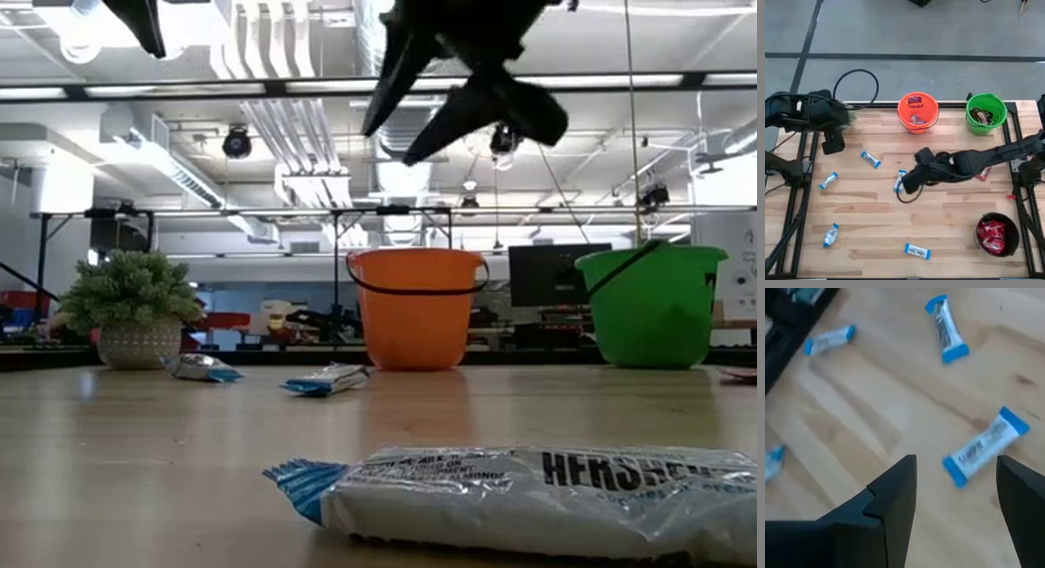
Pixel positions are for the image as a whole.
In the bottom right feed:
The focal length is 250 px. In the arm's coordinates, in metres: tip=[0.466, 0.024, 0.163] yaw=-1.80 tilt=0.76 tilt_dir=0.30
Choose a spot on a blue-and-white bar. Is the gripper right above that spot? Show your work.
Blue-and-white bar: at (986, 446)
Going straight down, the gripper lands at: (1020, 487)
Gap right in the picture: about -0.028 m
Gap up in the picture: about 0.042 m
Picture right, in the arm's axes = (cos(yaw), sin(yaw)) = (cos(-1.80), sin(-1.80)) = (-0.227, -0.974)
Picture up, in the arm's axes = (-sin(yaw), cos(yaw)) = (0.974, -0.227)
Move = gap right * picture right + gap up * picture up = -0.028 * (-0.227, -0.974) + 0.042 * (0.974, -0.227) = (0.047, 0.018) m
Target = tip + move = (0.466, 0.024) + (0.047, 0.018) = (0.513, 0.042) m
Length of the move = sqrt(0.047^2 + 0.018^2) = 0.050 m
Lined up (within 0.02 m)? 0.050 >= 0.02, so no
